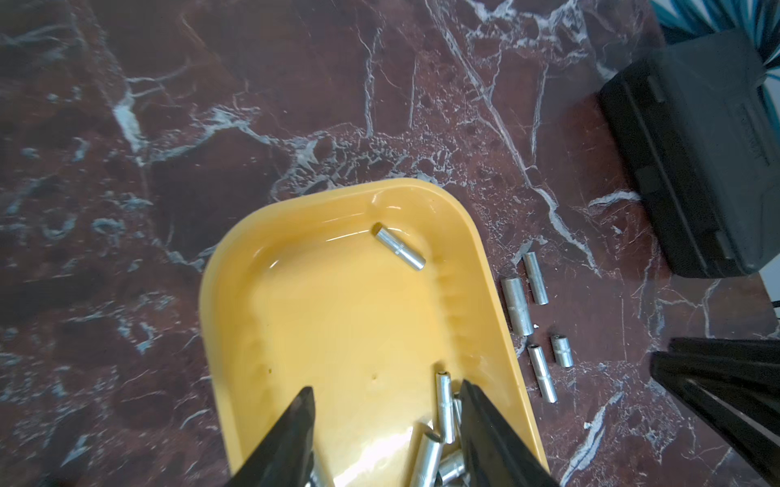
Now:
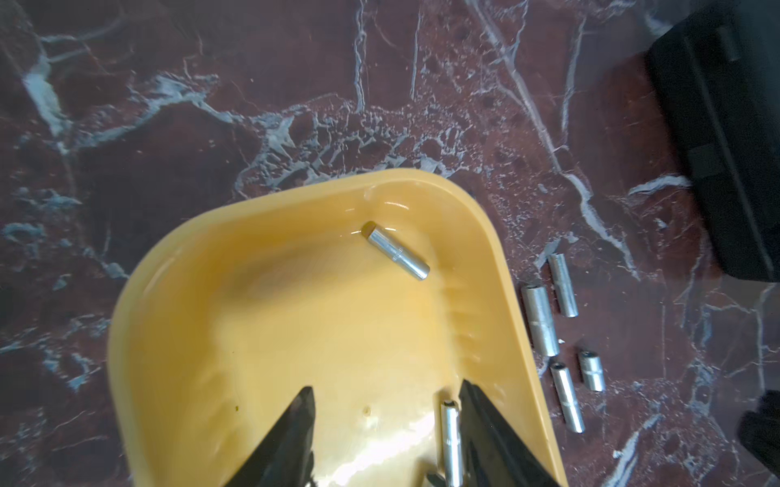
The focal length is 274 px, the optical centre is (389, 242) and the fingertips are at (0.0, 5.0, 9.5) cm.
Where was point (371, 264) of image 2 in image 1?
[378, 255]
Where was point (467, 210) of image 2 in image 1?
[455, 211]
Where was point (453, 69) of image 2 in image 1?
[442, 104]
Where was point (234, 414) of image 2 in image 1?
[268, 376]
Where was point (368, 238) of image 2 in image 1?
[376, 235]
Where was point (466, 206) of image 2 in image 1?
[453, 207]
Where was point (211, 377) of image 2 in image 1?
[251, 343]
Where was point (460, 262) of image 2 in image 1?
[450, 255]
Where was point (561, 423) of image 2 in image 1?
[538, 397]
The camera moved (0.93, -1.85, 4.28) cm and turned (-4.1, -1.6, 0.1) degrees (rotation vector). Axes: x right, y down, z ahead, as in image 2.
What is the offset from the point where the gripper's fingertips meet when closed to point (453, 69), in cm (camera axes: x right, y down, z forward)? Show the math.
Same point in image 1: (442, 104)
Lens distortion: small
With the camera's turn undone = (442, 104) rotated by (4.1, 1.6, -0.1) degrees = (452, 77)
Shift in y = 77 − 69 = 8 px, too small to triangulate
Depth by eye ≈ 21.6 cm
Right of the camera ≈ 5.1 cm
Down from the camera ≈ -12.8 cm
Offset = (right, down, depth) − fingertips = (5.1, -12.8, 21.6) − (0.0, 5.0, 9.5) = (5.1, -17.8, 12.1) cm
If I closed now, would that point be between the fingertips? no
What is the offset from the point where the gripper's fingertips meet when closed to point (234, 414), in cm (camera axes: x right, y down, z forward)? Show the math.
Same point in image 1: (268, 376)
Lens distortion: small
With the camera's turn undone = (268, 376) rotated by (4.1, 1.6, -0.1) degrees = (281, 351)
Shift in y = 351 − 414 = -63 px
Pixels from centre = 351 − 242 = 109 px
Depth = (focal length × move down − pixels from centre × move ahead) / shift = (274 × (-1.85) − 109 × 4.28) / (-63) = (-506.9 − 466.52) / (-63) = -973.42 / (-63) = 15.5 cm
Right of the camera ≈ -8.8 cm
Down from the camera ≈ 9.2 cm
Offset = (right, down, depth) − fingertips = (-8.8, 9.2, 15.5) − (0.0, 5.0, 9.5) = (-8.8, 4.2, 6.0) cm
If I closed now, would that point be between the fingertips? no
